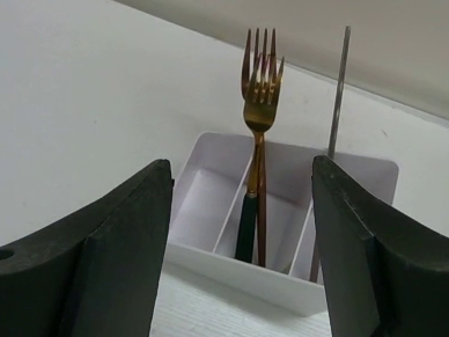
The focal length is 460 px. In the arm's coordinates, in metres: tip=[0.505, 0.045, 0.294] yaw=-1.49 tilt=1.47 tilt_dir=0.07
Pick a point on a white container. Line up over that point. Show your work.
White container: pixel (211, 183)
Going straight down, the gripper lands at: (204, 314)
Gap right in the picture ≈ 0.000 m
Gap up in the picture ≈ 0.110 m
Picture right, in the arm's axes = (cos(yaw), sin(yaw)) = (cos(-1.49), sin(-1.49)) = (0.081, -0.997)
Picture up, in the arm's axes = (-sin(yaw), cos(yaw)) = (0.997, 0.081)
Move = gap right × picture right + gap up × picture up = 0.000 × (0.081, -0.997) + 0.110 × (0.997, 0.081) = (0.110, 0.009) m
Goal = tip + move = (0.505, 0.045) + (0.110, 0.009) = (0.615, 0.054) m
Length of the move = √(0.110² + 0.009²) = 0.110 m
Lined up already (within 0.02 m)? 0.110 ≥ 0.02, so no
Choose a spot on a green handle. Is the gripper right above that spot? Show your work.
Green handle: pixel (247, 229)
Going straight down, the gripper lands at: (204, 314)
Gap right in the picture ≈ 0.027 m
Gap up in the picture ≈ 0.052 m
Picture right, in the arm's axes = (cos(yaw), sin(yaw)) = (cos(-1.49), sin(-1.49)) = (0.081, -0.997)
Picture up, in the arm's axes = (-sin(yaw), cos(yaw)) = (0.997, 0.081)
Move = gap right × picture right + gap up × picture up = 0.027 × (0.081, -0.997) + 0.052 × (0.997, 0.081) = (0.054, -0.023) m
Goal = tip + move = (0.505, 0.045) + (0.054, -0.023) = (0.559, 0.022) m
Length of the move = √(0.054² + (-0.023)²) = 0.059 m
Lined up (within 0.02 m)? 0.059 ≥ 0.02, so no
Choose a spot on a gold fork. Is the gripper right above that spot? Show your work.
Gold fork: pixel (262, 90)
Going straight down, the gripper lands at: (204, 314)
Gap right in the picture ≈ 0.027 m
Gap up in the picture ≈ 0.125 m
Picture right, in the arm's axes = (cos(yaw), sin(yaw)) = (cos(-1.49), sin(-1.49)) = (0.081, -0.997)
Picture up, in the arm's axes = (-sin(yaw), cos(yaw)) = (0.997, 0.081)
Move = gap right × picture right + gap up × picture up = 0.027 × (0.081, -0.997) + 0.125 × (0.997, 0.081) = (0.127, -0.017) m
Goal = tip + move = (0.505, 0.045) + (0.127, -0.017) = (0.632, 0.028) m
Length of the move = √(0.127² + (-0.017)²) = 0.128 m
Lined up (within 0.02 m)? 0.128 ≥ 0.02, so no
